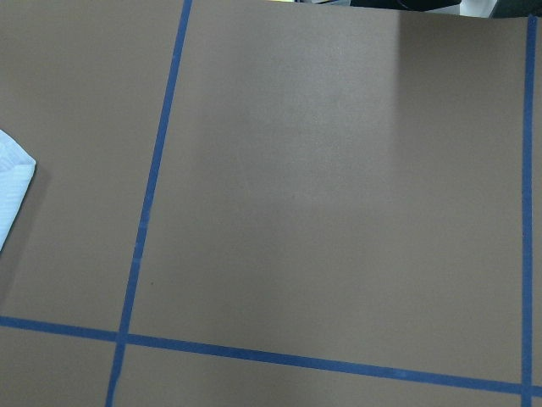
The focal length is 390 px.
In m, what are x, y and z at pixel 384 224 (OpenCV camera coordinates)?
(0.118, 0.023, 0.410)

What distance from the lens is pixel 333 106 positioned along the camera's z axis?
17.25 inches

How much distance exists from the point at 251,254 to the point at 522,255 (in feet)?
0.91

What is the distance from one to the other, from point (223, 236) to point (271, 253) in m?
0.05

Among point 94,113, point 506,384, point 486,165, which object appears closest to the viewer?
point 506,384

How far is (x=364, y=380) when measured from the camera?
1.251 ft

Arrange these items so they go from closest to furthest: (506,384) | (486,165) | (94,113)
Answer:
(506,384) < (486,165) < (94,113)

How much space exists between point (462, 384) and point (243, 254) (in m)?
0.25

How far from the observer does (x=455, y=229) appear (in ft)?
1.33

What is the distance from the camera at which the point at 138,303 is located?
0.41 metres

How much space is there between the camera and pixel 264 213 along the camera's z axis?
0.42 metres

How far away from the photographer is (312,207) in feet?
1.37

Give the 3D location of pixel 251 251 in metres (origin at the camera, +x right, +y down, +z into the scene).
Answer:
(-0.022, 0.052, 0.411)

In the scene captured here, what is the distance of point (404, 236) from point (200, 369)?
24.7 cm

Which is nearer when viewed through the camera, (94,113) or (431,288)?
(431,288)

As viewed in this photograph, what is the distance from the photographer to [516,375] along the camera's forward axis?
376 mm

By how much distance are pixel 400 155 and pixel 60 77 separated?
402 millimetres

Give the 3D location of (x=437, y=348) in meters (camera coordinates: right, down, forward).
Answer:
(0.162, 0.143, 0.384)

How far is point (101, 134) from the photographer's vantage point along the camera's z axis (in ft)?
1.46

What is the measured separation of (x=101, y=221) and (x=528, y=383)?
18.15 inches

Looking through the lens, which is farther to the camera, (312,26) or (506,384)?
(312,26)

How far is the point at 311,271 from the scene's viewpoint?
0.40 metres

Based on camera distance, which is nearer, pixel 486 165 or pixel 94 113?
pixel 486 165
